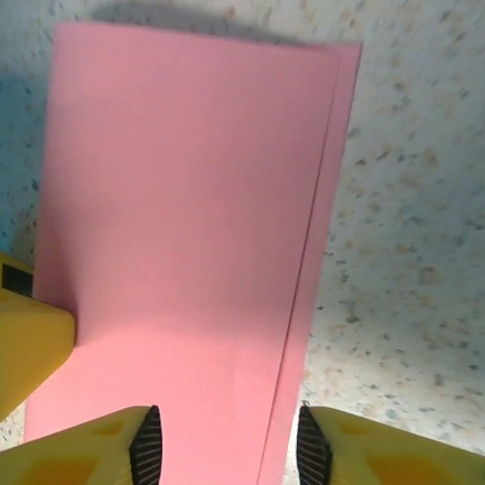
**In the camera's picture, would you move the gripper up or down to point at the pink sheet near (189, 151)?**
up

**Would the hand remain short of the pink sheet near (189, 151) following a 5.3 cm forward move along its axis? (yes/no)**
yes

